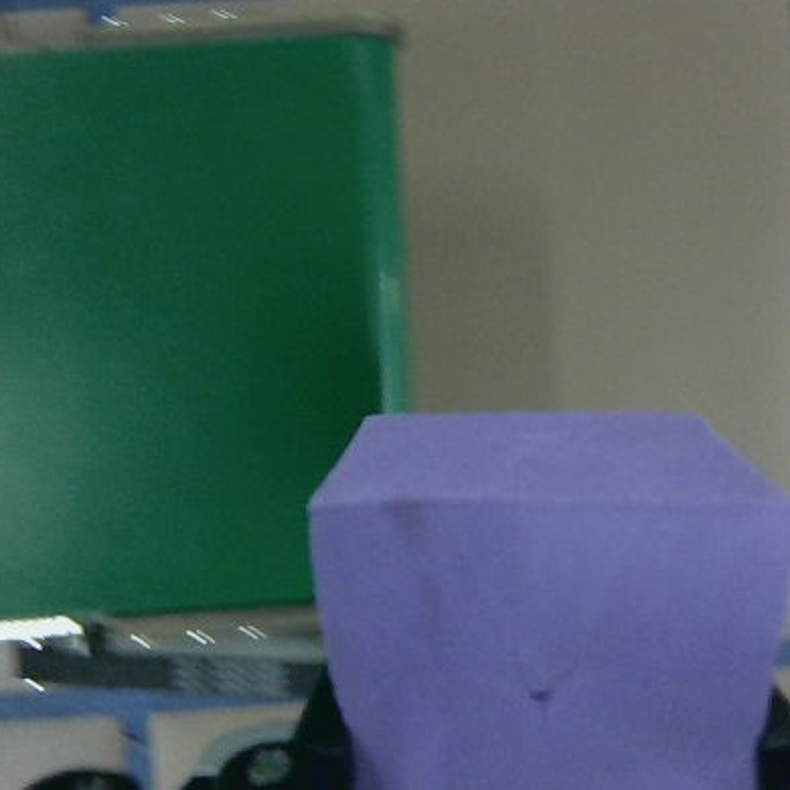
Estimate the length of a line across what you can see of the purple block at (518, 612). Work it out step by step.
Physical span ≈ 6.3 cm
Edges: (321, 612), (784, 612)
Span in the image = 784 - 321 = 463 px
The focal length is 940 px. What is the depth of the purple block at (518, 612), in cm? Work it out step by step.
Depth = focal length * physical span / span in the image = 940 * 6.3 / 463 = 12.8 cm
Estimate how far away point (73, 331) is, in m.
0.243
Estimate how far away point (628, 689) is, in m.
0.128
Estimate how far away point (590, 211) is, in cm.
31.9
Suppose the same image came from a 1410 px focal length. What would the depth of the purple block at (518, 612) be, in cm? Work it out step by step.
Depth = focal length * physical span / span in the image = 1410 * 6.3 / 463 = 19.2 cm
